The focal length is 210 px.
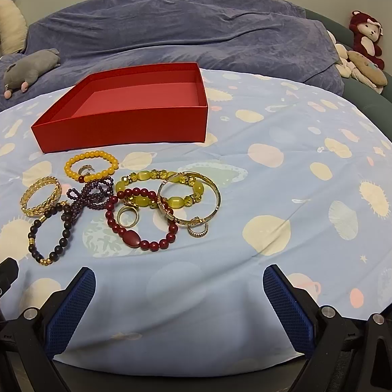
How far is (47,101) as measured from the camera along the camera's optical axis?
0.41 m

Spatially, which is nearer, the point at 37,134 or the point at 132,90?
the point at 37,134

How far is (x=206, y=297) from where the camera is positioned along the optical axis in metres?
0.14

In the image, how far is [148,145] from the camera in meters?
0.25

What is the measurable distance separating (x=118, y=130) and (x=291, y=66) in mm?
1051

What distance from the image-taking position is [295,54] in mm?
905

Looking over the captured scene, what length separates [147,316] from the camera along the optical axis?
12.4 centimetres

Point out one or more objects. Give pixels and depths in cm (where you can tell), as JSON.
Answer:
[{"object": "open box", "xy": [125, 119], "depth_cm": 22.4}, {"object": "planet-print cloth", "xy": [296, 194], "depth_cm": 20.4}, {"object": "beaded bracelets", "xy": [145, 217]}]

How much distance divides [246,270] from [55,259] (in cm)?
16.2

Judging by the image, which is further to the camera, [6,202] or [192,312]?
[6,202]

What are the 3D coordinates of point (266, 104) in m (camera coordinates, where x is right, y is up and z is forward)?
(0.134, 0.175, 0.355)

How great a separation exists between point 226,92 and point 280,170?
242 mm

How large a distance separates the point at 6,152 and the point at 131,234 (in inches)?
13.06

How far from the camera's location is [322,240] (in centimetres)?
16.7

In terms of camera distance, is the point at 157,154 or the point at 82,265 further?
the point at 157,154

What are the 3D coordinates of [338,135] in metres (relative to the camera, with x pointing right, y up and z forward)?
(0.263, 0.114, 0.306)

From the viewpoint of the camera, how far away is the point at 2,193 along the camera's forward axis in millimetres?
196

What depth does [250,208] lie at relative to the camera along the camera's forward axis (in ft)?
0.62
